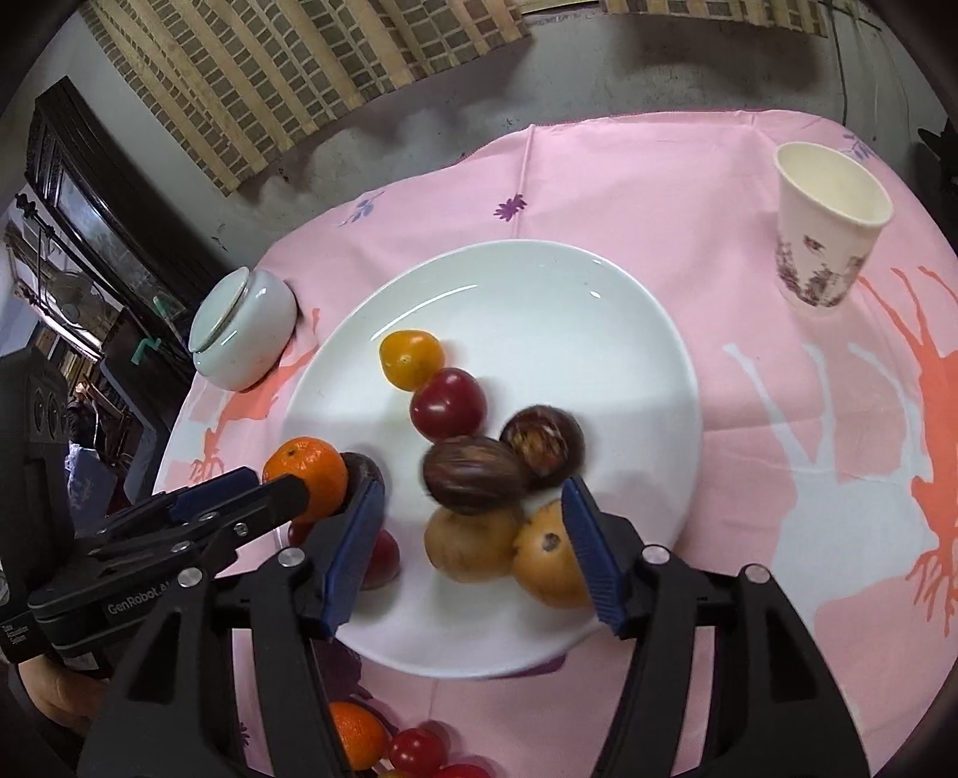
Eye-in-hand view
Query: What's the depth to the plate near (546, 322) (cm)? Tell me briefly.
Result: Looking through the camera, the plate near (546, 322) is about 21.4 cm away.
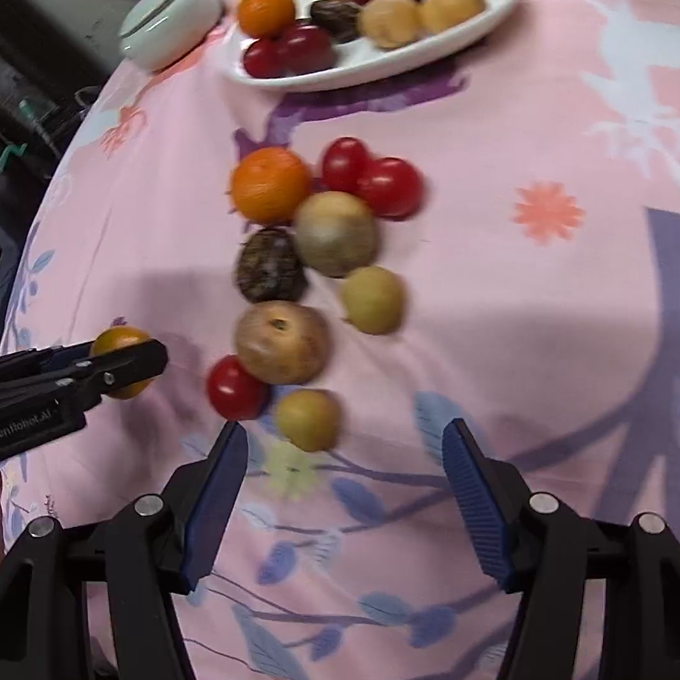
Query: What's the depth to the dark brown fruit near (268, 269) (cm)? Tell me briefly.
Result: Looking through the camera, the dark brown fruit near (268, 269) is about 18.8 cm away.
